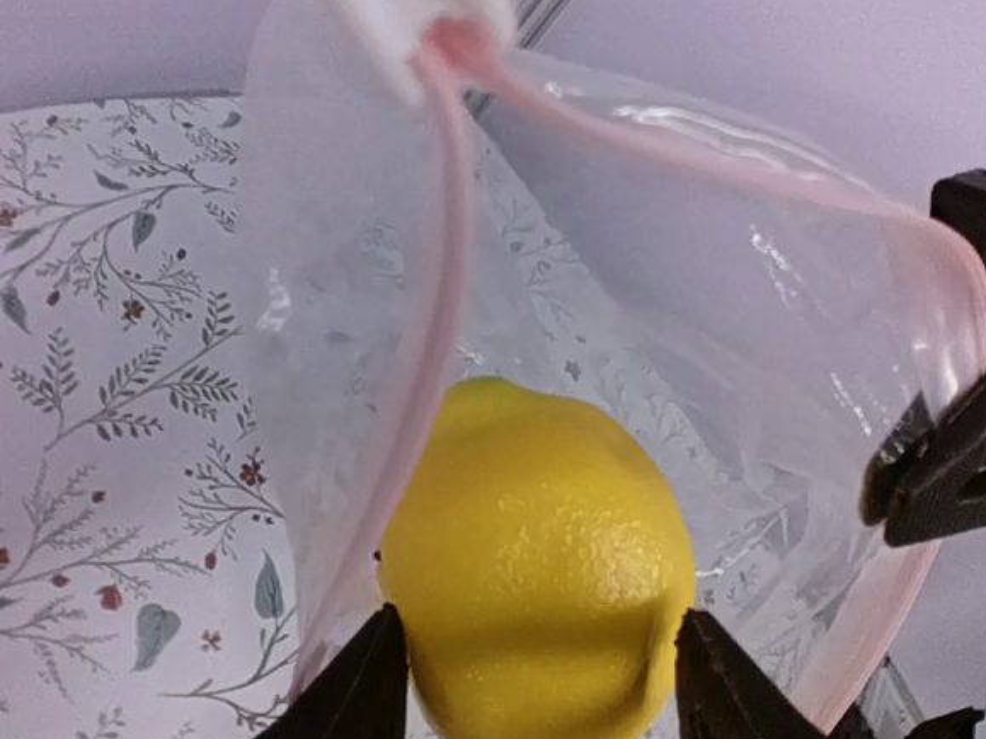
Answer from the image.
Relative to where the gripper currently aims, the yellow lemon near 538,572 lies 0 mm left and 23 mm up.
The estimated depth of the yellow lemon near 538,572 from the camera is 80 mm.
